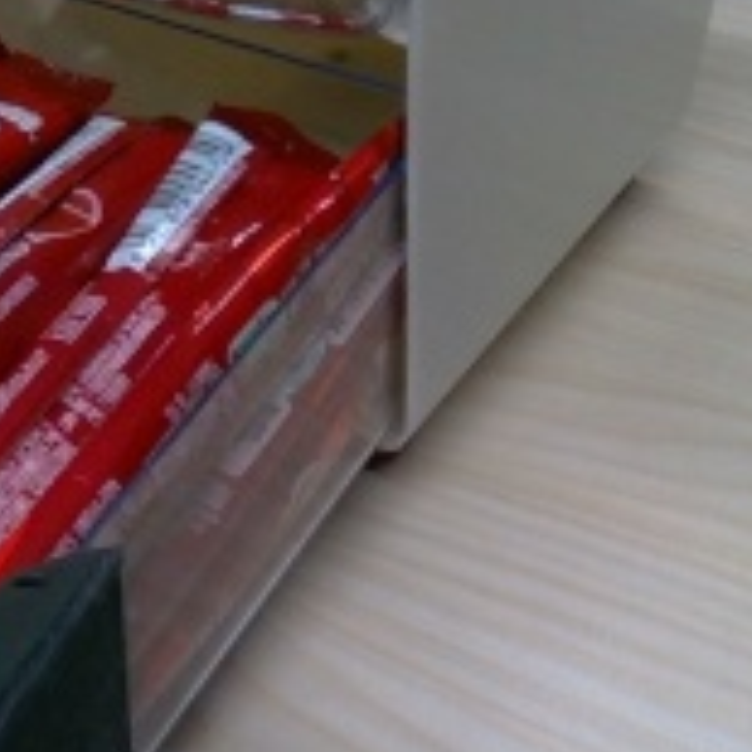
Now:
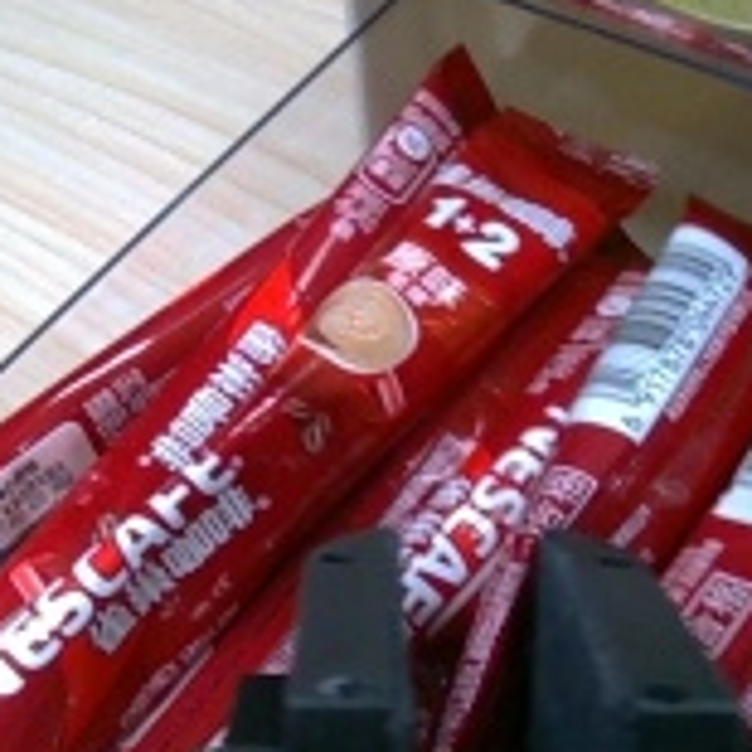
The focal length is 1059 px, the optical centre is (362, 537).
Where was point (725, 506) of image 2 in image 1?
[101, 264]
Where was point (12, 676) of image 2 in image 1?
out of view
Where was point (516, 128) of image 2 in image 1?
[20, 64]
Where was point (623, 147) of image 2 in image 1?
[85, 68]
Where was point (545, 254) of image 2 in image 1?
[17, 136]
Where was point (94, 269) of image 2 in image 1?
out of view
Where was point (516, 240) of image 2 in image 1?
out of view
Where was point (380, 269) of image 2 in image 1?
out of view
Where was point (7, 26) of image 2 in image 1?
out of view
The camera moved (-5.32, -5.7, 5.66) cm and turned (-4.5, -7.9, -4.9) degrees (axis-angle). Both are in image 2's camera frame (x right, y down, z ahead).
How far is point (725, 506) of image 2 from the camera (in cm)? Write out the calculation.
In image 1: (101, 264)
Lens distortion: small
Corrected for the turn = (101, 264) rotated by (4.5, 7.9, 4.9) degrees = (275, 165)
Shift in x = 275 - 725 = -450 px
Pixels from centre = 275 - 362 = -87 px
Depth = (focal length * move right - pixels from centre * move ahead) / shift = (1059 * (-5.32) - (-87) * 5.66) / (-450) = (-5633.88 - (-492.42)) / (-450) = -5141.46 / (-450) = 11.4 cm
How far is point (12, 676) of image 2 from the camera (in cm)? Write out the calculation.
In image 1: out of view, so can't triangulate
Estimated depth: about 11.0 cm
